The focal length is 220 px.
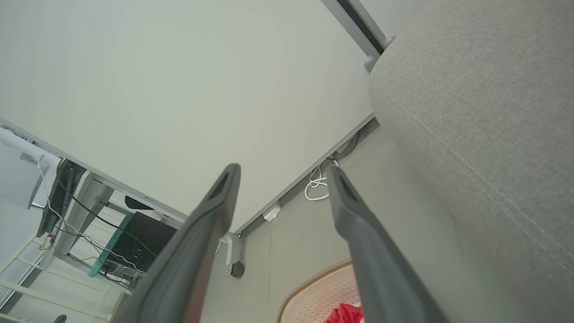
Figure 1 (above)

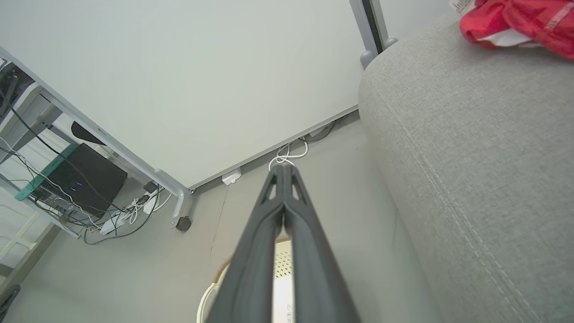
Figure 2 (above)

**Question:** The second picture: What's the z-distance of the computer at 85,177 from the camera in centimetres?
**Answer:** 162.8cm.

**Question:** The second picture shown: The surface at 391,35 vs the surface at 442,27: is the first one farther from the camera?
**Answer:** Yes.

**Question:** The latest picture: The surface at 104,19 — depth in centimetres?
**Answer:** 58.3cm.

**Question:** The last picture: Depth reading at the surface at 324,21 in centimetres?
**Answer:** 60.8cm.

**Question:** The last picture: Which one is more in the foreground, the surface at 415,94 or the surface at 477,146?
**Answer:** The surface at 477,146.

